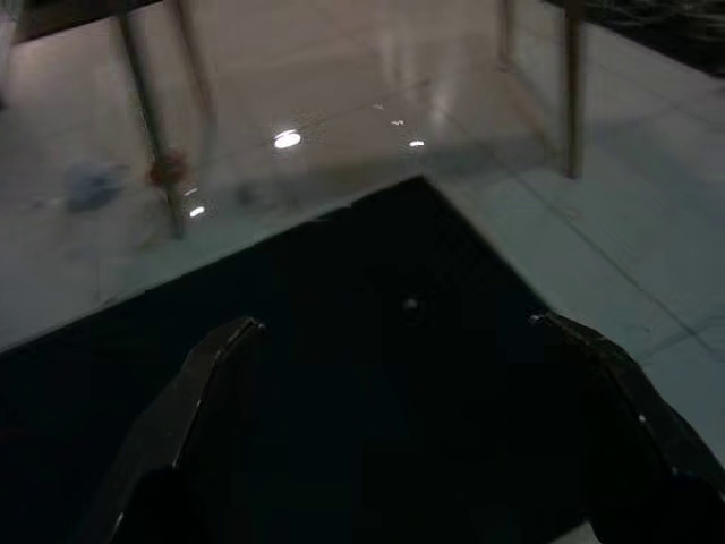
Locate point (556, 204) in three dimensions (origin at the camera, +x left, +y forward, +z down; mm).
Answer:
(-448, 1078, -153)

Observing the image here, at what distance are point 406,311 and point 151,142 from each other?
0.660m

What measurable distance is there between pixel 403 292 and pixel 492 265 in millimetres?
199

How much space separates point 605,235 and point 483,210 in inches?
10.61

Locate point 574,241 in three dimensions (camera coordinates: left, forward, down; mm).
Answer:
(-457, 1004, -61)

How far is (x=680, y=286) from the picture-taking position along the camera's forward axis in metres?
0.915

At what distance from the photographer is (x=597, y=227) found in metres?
1.023

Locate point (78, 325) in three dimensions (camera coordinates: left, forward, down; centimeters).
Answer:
(61.8, 99.4, 12.0)

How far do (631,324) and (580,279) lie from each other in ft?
0.416

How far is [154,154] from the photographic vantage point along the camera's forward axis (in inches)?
40.27

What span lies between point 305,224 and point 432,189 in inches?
12.81

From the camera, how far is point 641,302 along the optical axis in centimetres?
90.1

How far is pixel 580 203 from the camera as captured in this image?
1074 millimetres

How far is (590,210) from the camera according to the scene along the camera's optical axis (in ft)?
3.469

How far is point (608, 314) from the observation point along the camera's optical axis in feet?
2.924

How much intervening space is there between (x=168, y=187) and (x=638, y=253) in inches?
41.32

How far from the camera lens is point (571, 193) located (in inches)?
43.25

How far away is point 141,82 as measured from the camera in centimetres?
93.8
